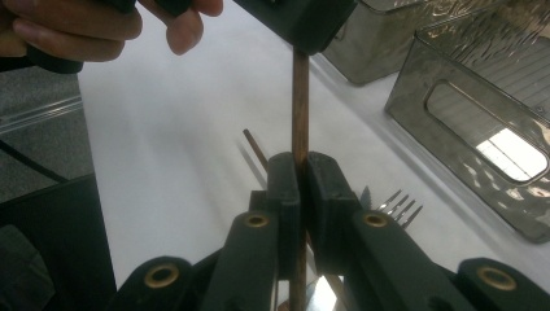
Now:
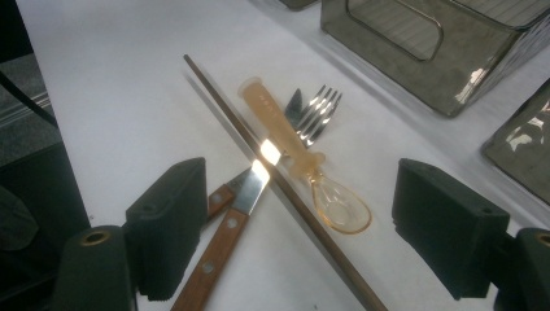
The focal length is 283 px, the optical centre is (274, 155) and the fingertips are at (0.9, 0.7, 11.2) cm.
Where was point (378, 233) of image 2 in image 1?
out of view
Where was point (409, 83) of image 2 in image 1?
[485, 193]
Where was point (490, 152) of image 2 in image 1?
out of view
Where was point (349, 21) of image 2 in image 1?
[425, 116]
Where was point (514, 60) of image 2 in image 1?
out of view
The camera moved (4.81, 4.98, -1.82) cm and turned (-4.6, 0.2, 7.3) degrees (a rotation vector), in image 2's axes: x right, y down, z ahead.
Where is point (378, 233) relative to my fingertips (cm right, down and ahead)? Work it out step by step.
In image 1: out of view, so can't triangulate
Depth ≈ 17.0 cm
Right of the camera = (x − centre x) × depth ÷ focal length = (378 − 274) × 17.0 ÷ 283 = 6.2 cm
Down from the camera = (y − centre y) × depth ÷ focal length = (233 − 155) × 17.0 ÷ 283 = 4.7 cm
Offset = (right, down, depth) − fingertips = (6.2, 4.7, 17.0) − (0.9, 0.7, 11.2) = (5.3, 4.0, 5.8) cm
Would the fingertips close on that exact spot? no
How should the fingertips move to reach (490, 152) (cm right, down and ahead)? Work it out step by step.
In image 1: out of view, so can't triangulate
Depth ≈ 18.6 cm
Right of the camera ≈ 14.4 cm
Down from the camera ≈ -0.2 cm
Offset = (right, down, depth) − fingertips = (14.4, -0.2, 18.6) − (0.9, 0.7, 11.2) = (13.5, -0.9, 7.4) cm
Would the fingertips close on that exact spot? no
